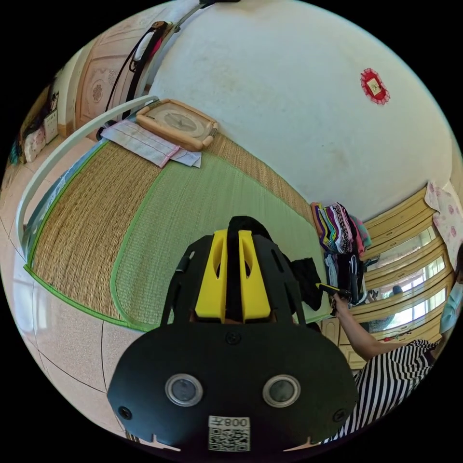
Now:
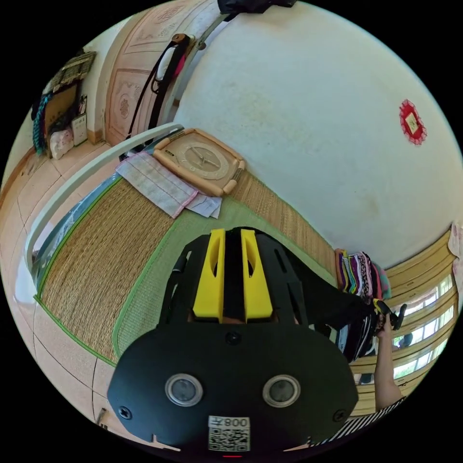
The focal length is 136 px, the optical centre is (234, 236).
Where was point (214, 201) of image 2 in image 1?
[195, 155]
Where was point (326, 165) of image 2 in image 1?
[293, 122]
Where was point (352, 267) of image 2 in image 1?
[329, 217]
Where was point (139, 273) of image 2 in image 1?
[134, 213]
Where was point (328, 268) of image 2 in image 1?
[306, 217]
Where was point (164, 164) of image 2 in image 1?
[147, 127]
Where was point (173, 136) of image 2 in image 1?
[152, 105]
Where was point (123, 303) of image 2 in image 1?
[120, 243]
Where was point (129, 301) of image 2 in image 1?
[125, 240]
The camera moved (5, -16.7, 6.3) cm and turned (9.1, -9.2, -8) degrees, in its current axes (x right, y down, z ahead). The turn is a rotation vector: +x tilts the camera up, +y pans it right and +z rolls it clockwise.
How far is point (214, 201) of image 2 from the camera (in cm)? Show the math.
Match in image 1: (195, 155)
Lens distortion: too large to triangulate
Depth ~ 62.5 cm
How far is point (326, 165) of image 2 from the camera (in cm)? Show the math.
Match in image 1: (293, 122)
Lens distortion: too large to triangulate
Depth ~ 66.8 cm
